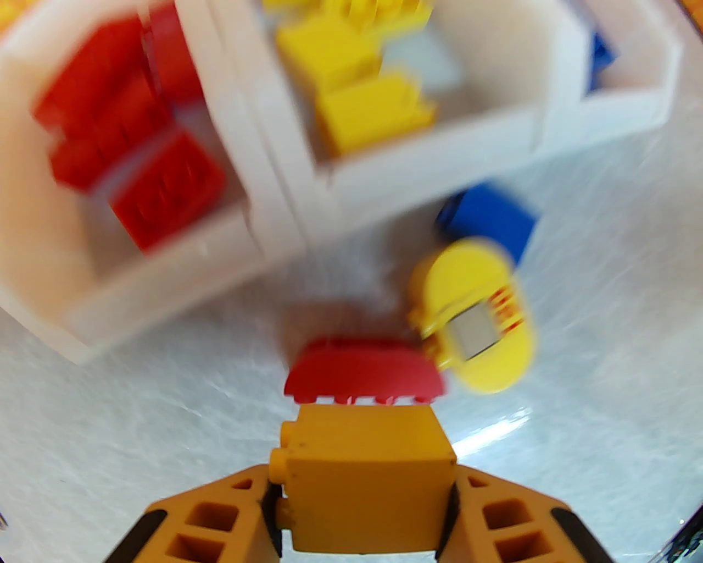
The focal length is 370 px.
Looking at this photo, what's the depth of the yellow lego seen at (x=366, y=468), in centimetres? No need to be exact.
8
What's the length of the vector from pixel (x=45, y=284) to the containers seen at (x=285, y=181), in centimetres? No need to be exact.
11
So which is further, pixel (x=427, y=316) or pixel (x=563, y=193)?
pixel (x=563, y=193)
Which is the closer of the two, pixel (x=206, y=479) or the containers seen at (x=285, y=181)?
containers seen at (x=285, y=181)
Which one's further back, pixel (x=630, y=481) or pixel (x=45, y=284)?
pixel (x=630, y=481)
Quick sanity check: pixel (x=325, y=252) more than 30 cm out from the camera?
no
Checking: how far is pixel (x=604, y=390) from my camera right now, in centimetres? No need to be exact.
18
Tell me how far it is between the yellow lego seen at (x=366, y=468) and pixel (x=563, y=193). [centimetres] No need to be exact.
18
